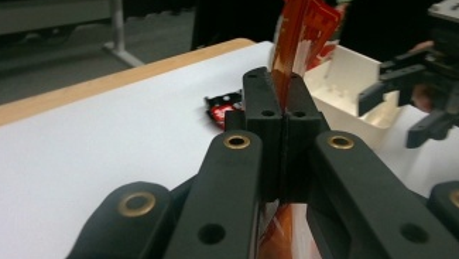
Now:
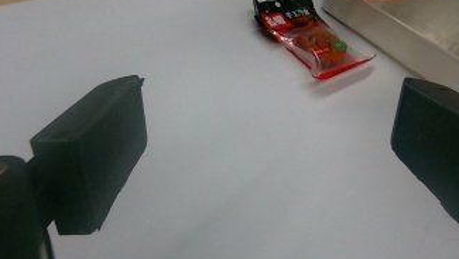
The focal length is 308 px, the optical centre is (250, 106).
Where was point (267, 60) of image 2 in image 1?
hidden
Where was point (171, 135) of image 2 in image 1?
hidden
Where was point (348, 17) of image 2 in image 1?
hidden
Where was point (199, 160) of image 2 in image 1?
hidden
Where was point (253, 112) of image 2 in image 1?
hidden
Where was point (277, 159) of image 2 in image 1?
hidden
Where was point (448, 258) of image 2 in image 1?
out of view
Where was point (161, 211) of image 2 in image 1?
out of view
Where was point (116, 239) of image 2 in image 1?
out of view
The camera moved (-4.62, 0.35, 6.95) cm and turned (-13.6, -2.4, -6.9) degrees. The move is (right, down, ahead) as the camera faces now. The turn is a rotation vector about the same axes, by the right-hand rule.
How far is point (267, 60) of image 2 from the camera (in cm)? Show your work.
Match in image 1: hidden, so can't triangulate
Depth ≈ 36.0 cm
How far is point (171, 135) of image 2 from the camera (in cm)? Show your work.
Match in image 1: hidden, so can't triangulate
Depth ≈ 26.1 cm
